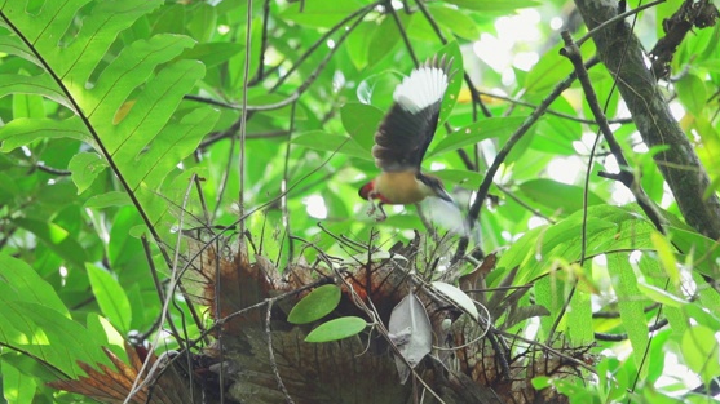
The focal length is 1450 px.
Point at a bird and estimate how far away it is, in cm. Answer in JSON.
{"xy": [409, 140], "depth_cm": 172.8}
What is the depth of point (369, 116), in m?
1.803
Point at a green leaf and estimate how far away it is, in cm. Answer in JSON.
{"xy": [630, 303], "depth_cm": 158.7}
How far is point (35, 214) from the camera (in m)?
2.164
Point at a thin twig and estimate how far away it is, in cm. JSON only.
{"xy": [502, 158], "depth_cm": 157.5}
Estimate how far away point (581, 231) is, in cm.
158.0
